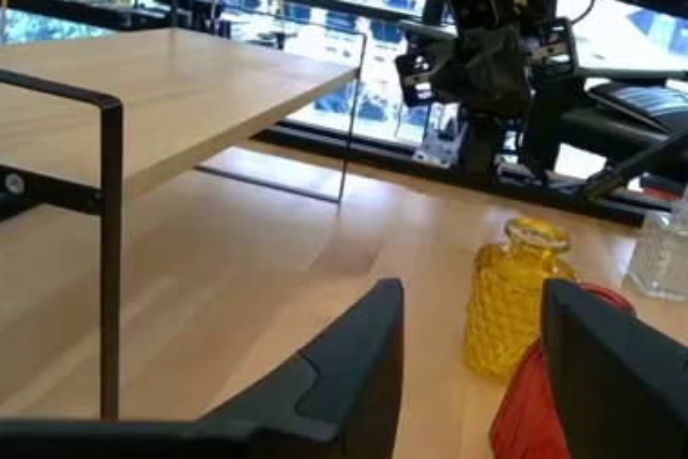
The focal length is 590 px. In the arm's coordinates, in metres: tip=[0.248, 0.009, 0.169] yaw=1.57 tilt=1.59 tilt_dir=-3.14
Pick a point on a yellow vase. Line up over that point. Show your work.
Yellow vase: at (517, 263)
Where the gripper would land: below the image
Error right in the image: about 0.073 m
Error up in the image: about 0.241 m
Image right, in the arm's axes = (cos(yaw), sin(yaw)) = (cos(1.57), sin(1.57)) = (0.001, 1.000)
Image up, in the arm's axes = (-sin(yaw), cos(yaw)) = (-1.000, 0.001)
Move = error right * image right + error up * image up = 0.073 * (0.001, 1.000) + 0.241 * (-1.000, 0.001) = (-0.241, 0.073) m
Goal = tip + move = (0.248, 0.009) + (-0.241, 0.073) = (0.007, 0.082) m
Distance to move = sqrt((-0.241)^2 + 0.073^2) = 0.252 m
Lined up already (within 0.02 m)? 0.252 >= 0.02, so no
